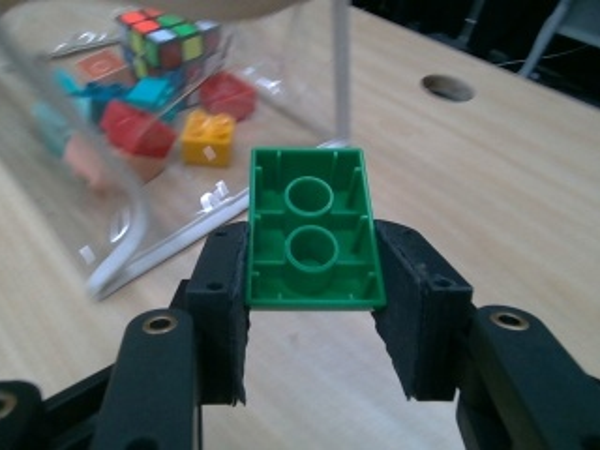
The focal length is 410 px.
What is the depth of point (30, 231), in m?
0.226
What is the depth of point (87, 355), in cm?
18.3
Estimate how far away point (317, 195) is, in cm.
10.1
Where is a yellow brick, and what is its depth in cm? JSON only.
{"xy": [207, 135], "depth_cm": 26.5}
